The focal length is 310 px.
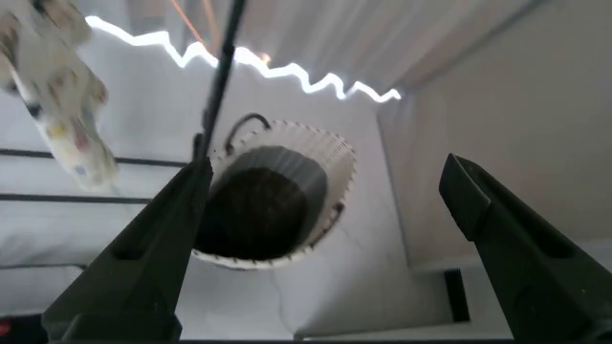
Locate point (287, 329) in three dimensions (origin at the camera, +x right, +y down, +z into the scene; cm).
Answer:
(-6.6, 58.5, 114.8)

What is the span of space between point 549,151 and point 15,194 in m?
1.678

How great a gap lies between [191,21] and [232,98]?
33.0 cm

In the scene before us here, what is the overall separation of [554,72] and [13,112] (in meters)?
1.772

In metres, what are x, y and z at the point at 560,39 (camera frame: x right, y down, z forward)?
(0.836, -0.433, 1.005)

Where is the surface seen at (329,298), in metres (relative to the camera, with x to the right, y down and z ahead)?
(0.098, 0.510, 1.246)

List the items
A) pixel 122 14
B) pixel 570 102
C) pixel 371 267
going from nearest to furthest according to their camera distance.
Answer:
pixel 570 102 → pixel 122 14 → pixel 371 267

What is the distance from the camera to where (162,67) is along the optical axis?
1242mm

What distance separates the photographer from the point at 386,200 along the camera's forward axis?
1.506 metres

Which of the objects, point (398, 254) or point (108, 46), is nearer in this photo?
point (108, 46)

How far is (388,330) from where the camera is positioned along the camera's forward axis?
1.311 metres

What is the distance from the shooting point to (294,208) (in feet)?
3.889

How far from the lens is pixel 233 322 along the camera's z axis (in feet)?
3.535

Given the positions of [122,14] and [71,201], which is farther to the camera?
[122,14]

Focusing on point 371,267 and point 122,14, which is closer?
point 122,14

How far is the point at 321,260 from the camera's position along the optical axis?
1277 mm

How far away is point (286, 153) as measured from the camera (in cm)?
103.0

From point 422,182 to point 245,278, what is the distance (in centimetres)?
86.9

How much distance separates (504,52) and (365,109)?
25.57 inches

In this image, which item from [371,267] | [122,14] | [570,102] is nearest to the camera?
[570,102]

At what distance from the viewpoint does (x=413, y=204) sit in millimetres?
1435

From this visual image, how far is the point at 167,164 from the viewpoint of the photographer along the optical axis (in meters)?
1.142

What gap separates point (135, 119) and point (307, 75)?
0.791 meters
